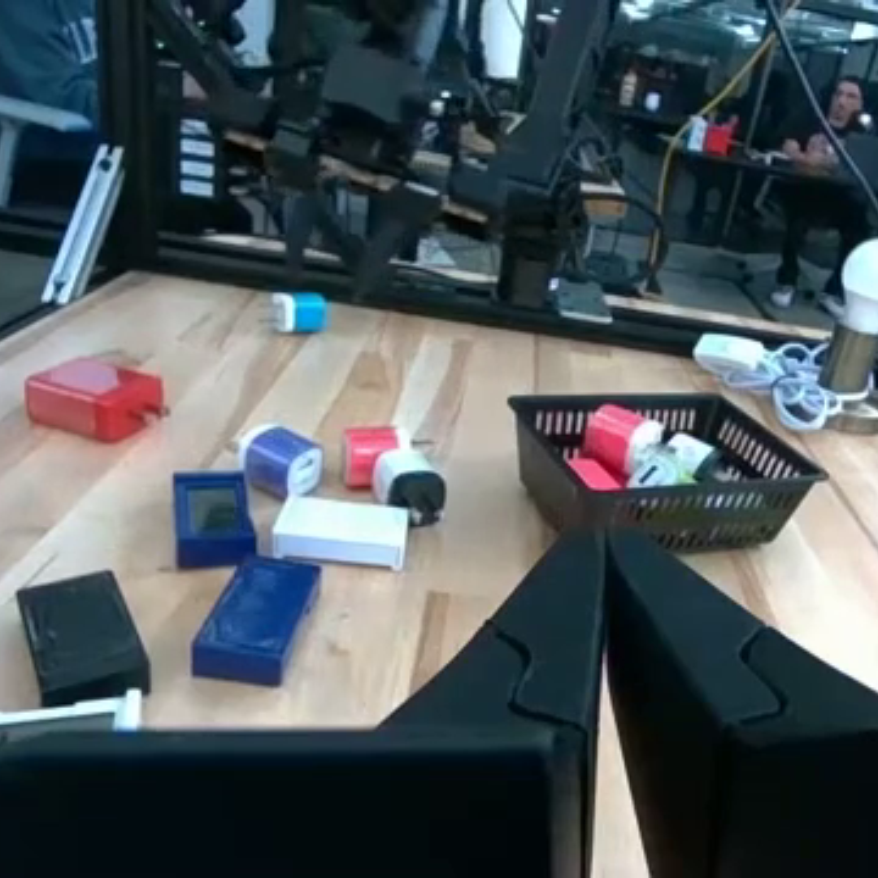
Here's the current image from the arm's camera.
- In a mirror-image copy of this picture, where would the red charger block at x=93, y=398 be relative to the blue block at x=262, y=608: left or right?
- right
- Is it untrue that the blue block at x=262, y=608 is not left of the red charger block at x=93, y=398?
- no
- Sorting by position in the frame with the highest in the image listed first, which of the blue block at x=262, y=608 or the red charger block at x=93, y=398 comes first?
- the red charger block
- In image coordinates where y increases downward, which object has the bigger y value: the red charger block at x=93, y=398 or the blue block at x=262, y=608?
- the blue block
